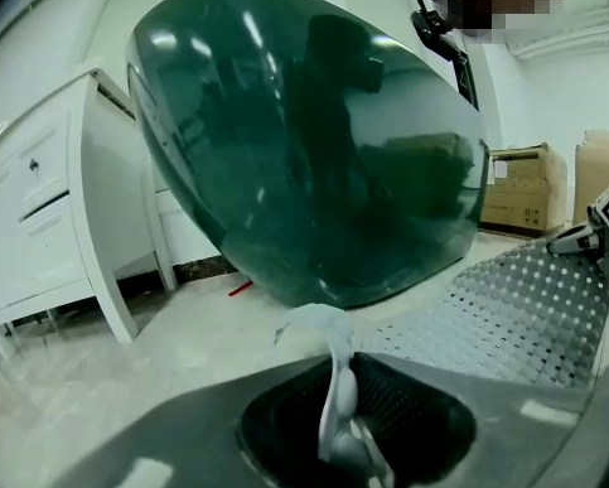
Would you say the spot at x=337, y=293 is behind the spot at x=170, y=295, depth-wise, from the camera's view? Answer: No.
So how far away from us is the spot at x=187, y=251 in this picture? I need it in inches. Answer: 30.7 inches.
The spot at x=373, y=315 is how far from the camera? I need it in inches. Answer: 14.8 inches.
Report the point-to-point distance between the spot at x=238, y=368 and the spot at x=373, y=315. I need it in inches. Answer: 11.3 inches.
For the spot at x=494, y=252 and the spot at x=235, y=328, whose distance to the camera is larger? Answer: The spot at x=494, y=252.
